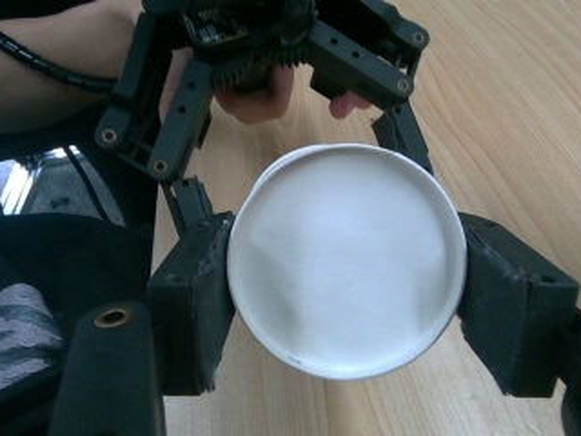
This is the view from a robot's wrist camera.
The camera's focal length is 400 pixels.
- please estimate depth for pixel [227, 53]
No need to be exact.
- 6 inches
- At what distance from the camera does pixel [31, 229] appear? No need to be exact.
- 13 inches
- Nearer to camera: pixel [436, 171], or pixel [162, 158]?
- Pixel [162, 158]
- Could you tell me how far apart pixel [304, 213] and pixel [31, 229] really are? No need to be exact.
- 12 inches
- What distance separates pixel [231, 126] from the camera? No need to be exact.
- 12 inches
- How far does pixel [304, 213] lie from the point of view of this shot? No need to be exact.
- 3 inches
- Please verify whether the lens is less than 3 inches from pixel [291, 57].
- No
